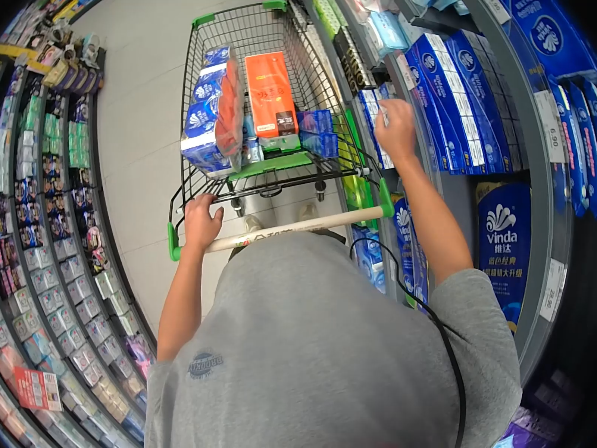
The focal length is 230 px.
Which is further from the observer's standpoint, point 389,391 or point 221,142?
point 221,142

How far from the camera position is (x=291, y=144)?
3.021ft

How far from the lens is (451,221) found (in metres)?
0.337

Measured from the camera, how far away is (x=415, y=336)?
0.186m

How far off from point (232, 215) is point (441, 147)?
4.079 feet

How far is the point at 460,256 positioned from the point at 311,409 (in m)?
0.336

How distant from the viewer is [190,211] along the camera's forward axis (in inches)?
18.39

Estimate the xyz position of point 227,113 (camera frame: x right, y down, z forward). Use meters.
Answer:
(-0.221, -0.350, 0.645)

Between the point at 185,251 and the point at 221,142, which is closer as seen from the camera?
the point at 185,251

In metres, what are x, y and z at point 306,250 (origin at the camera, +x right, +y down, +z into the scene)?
(0.013, 0.042, 0.366)

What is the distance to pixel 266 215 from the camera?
1464 millimetres

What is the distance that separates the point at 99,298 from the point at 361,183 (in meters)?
1.731

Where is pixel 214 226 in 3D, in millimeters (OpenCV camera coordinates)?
(-181, 5, 475)

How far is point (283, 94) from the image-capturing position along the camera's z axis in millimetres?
803

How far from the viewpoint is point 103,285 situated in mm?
1073

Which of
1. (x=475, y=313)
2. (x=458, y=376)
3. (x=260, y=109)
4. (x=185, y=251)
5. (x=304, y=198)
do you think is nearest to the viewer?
(x=458, y=376)

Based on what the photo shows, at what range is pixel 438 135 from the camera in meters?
0.446

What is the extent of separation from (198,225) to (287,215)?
101.1 cm

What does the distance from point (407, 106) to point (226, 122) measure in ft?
1.674

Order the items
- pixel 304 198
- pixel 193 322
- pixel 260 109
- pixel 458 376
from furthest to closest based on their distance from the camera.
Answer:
pixel 304 198 > pixel 260 109 > pixel 193 322 > pixel 458 376

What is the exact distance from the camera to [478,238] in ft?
1.822

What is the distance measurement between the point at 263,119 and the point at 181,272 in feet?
2.164
